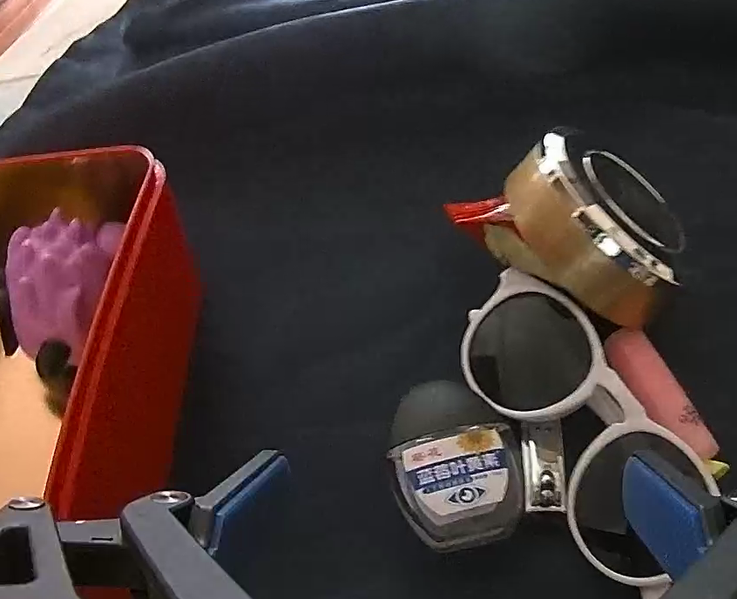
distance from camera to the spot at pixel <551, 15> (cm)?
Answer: 29.7
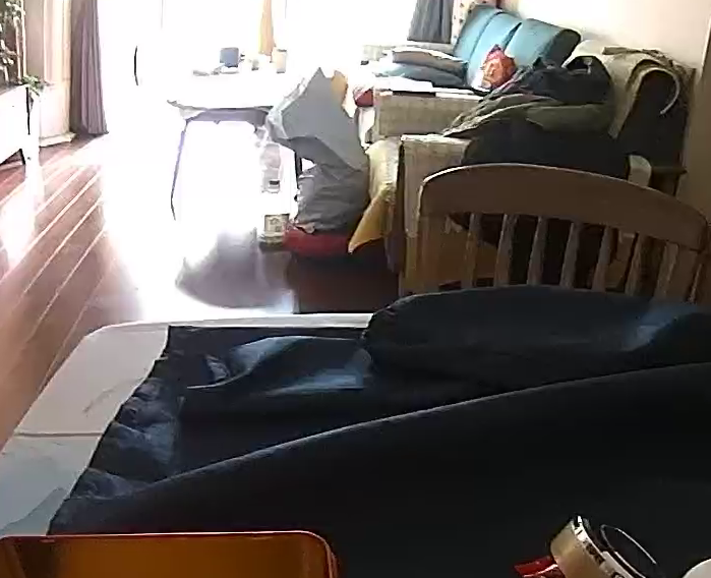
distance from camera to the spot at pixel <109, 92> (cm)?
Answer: 443.6
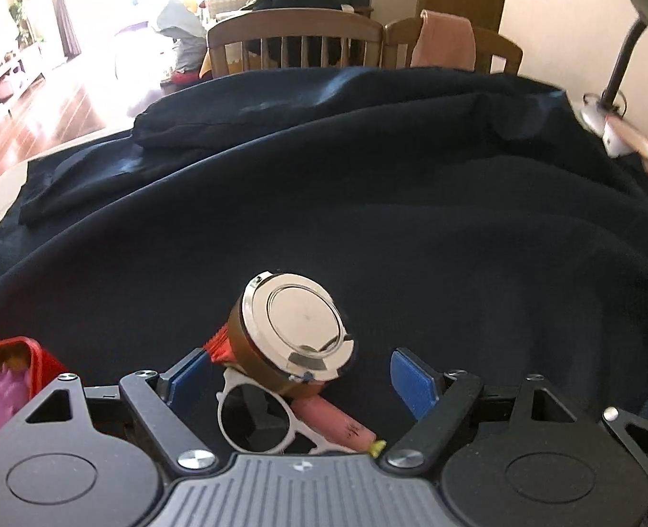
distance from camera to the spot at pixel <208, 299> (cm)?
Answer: 25.0
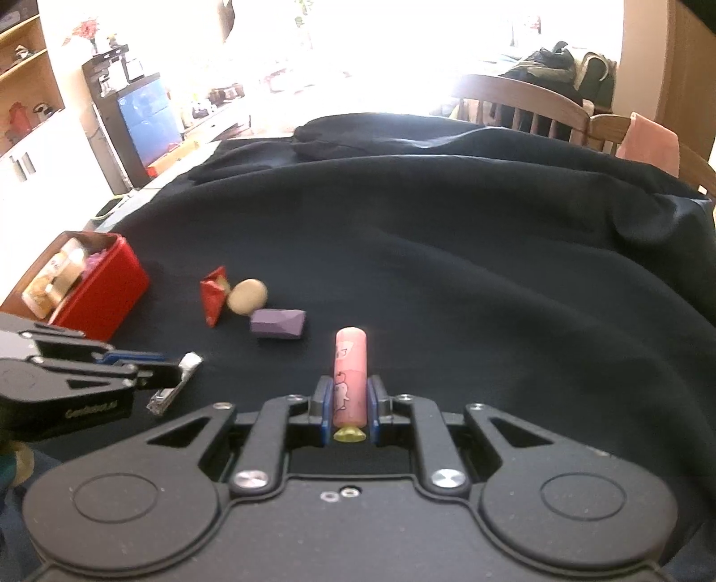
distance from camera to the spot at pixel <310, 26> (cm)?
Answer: 305.3
